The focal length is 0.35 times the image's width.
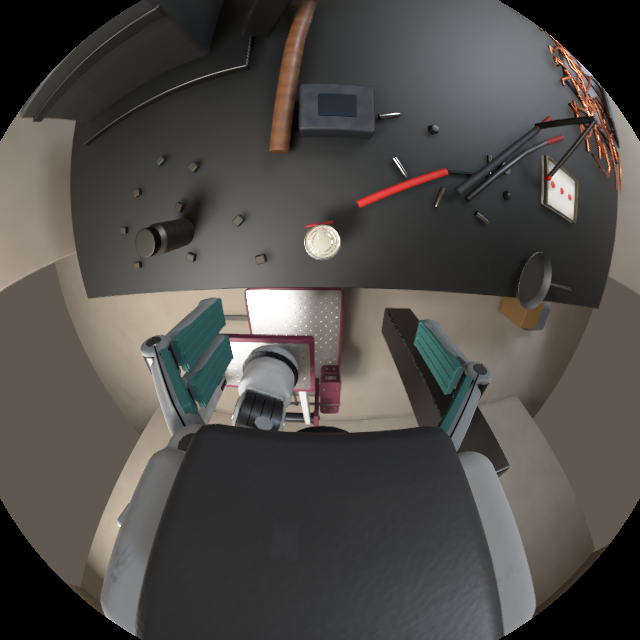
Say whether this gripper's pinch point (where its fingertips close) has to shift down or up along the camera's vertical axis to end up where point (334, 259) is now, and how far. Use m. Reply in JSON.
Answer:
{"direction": "up", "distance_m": 0.154}

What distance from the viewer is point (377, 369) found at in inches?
65.54

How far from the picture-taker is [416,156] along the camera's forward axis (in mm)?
391

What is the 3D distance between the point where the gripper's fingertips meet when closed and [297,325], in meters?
1.086

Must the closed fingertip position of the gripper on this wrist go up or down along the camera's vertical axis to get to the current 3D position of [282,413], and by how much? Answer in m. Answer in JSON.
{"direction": "down", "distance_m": 0.207}

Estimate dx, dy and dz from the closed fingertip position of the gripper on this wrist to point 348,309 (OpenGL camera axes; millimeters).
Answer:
(184, 75, -1293)

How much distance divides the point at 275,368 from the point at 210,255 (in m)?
0.345

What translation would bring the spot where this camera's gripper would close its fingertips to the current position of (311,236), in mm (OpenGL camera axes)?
(-18, 172, -284)

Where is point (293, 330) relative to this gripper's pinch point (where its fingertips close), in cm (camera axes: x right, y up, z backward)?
(-14.9, -5.2, -109.3)

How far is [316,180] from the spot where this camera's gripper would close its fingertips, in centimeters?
44.2

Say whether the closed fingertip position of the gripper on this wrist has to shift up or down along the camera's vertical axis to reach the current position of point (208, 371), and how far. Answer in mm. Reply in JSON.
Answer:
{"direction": "down", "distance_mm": 21}

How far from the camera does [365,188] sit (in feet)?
1.442

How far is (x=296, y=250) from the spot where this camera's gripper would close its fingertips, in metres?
0.423

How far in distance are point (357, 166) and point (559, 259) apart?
0.853m

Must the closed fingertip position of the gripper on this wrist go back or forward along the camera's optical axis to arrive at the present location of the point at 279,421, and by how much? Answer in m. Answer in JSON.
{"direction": "forward", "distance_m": 0.310}

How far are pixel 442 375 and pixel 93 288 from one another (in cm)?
108.2

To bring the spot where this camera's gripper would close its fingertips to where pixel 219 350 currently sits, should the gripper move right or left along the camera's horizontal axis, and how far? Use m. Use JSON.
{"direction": "left", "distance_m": 0.061}

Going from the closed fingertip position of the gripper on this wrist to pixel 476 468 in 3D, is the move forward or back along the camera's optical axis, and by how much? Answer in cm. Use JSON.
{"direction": "back", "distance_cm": 10.2}

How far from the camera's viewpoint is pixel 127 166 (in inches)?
14.31

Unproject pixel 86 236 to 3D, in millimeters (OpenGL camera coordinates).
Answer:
(-874, 313, -446)
